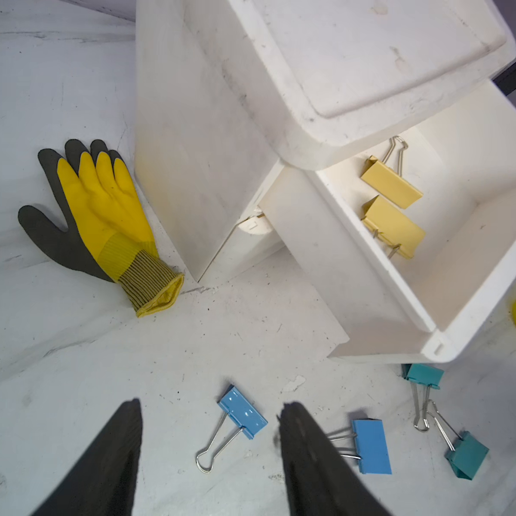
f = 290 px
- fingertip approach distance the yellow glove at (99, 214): 262 millimeters
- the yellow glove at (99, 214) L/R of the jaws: left
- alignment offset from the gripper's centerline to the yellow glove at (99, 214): 137 millimeters left, 27 millimeters down
